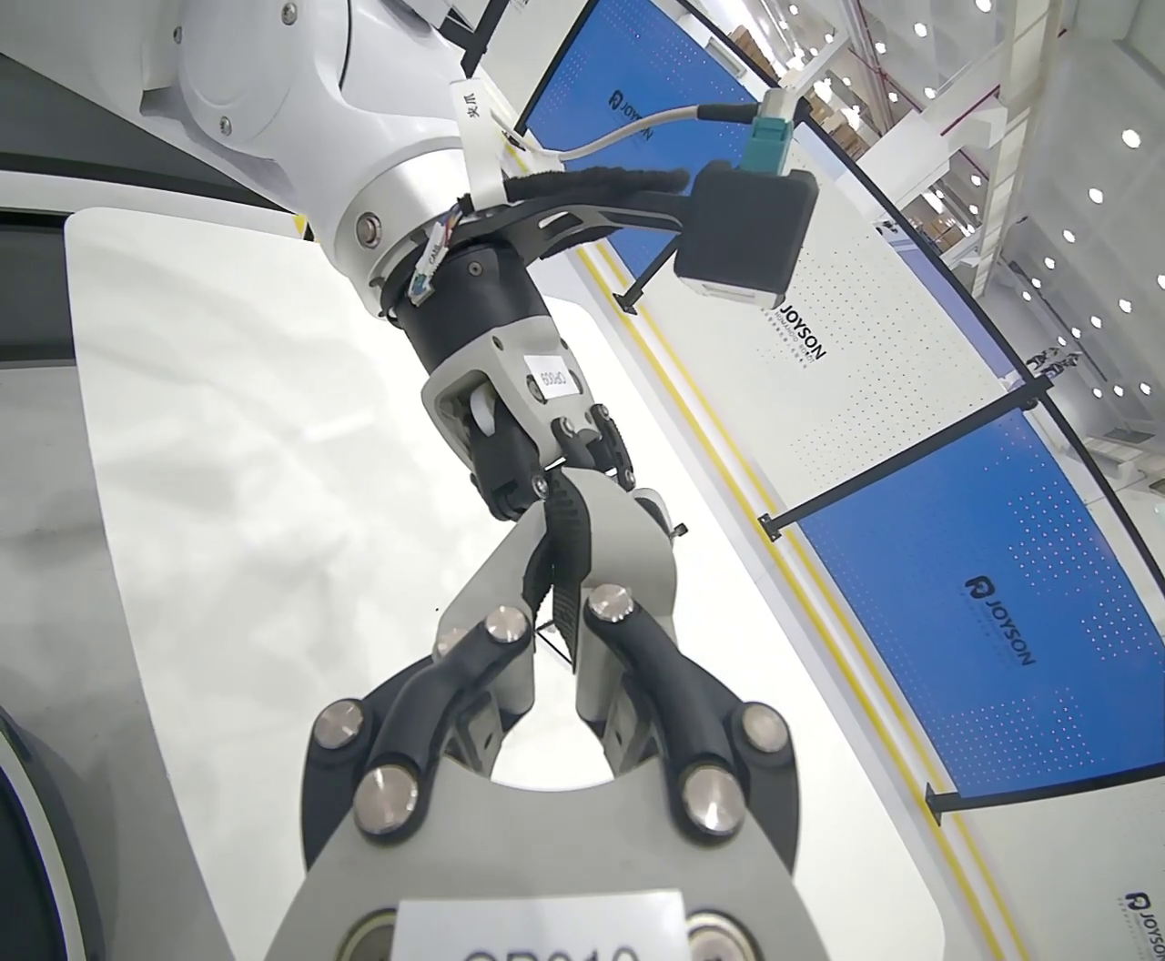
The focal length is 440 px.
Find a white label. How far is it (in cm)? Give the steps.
Pixel: (644, 925)
Opposite edges: (396, 925), (685, 925)
Apparent span = 685 − 396 = 289 px
Real span ≈ 3.3 cm
Distance = focal length × real span ÷ apparent span = 440 × 3.3 ÷ 289 = 5.0 cm
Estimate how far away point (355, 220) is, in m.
0.157
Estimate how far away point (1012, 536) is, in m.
1.528
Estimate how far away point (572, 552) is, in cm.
9.9
